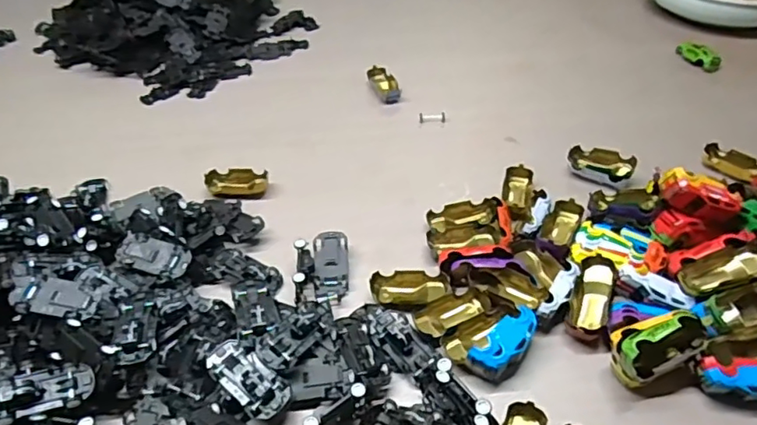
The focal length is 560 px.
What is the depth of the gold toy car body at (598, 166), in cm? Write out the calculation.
Opposite edges: (567, 154), (634, 173)
Actual span ≈ 7.1 cm
Apparent span = √((634 − 567)² + (173 − 154)²) = 70 px
Distance = focal length × actual span / apparent span = 560 × 7.1 / 70 = 56.8 cm
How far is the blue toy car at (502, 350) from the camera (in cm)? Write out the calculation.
Opposite edges: (534, 312), (473, 373)
Actual span ≈ 6.6 cm
Apparent span = √((534 − 473)² + (373 − 312)²) = 86 px
Distance = focal length × actual span / apparent span = 560 × 6.6 / 86 = 43.0 cm
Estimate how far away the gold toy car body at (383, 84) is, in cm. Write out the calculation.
Opposite edges: (372, 65), (396, 103)
Actual span ≈ 5.6 cm
Apparent span = √((396 − 372)² + (103 − 65)²) = 45 px
Distance = focal length × actual span / apparent span = 560 × 5.6 / 45 = 69.7 cm
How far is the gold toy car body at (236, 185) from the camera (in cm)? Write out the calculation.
Opposite edges: (204, 183), (268, 183)
Actual span ≈ 6.6 cm
Apparent span = 268 − 204 = 64 px
Distance = focal length × actual span / apparent span = 560 × 6.6 / 64 = 57.8 cm
